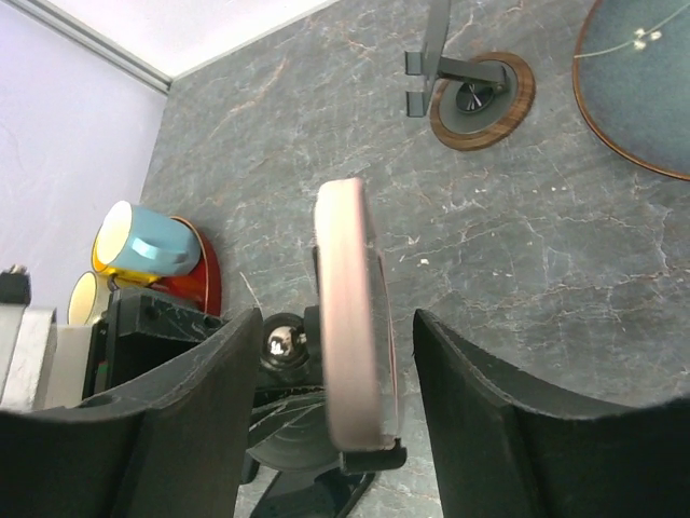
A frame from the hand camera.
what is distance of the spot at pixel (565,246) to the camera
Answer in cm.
30.3 centimetres
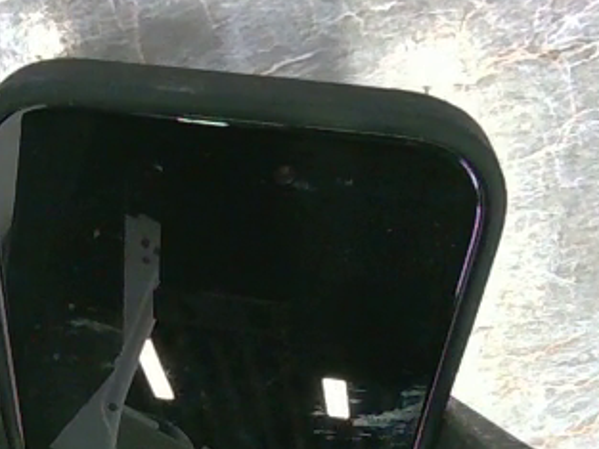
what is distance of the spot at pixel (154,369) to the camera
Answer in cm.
11.5 centimetres
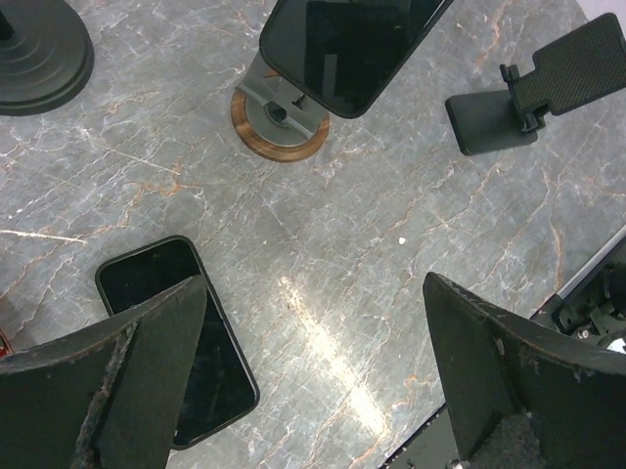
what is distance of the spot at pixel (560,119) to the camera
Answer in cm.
48.9 centimetres
